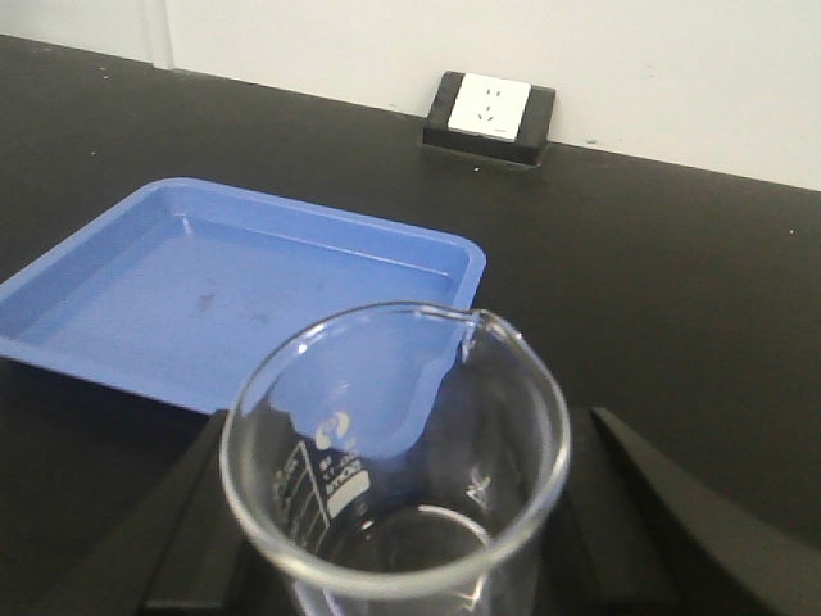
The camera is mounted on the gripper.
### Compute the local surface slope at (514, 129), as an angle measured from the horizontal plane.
Approx. 32 deg.

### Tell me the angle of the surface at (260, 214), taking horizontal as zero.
Approx. 70 deg.

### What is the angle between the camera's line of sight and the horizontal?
Approx. 38 deg.

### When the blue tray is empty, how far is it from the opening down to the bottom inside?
Approx. 31 mm.

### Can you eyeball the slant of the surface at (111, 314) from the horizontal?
Approx. 1 deg.

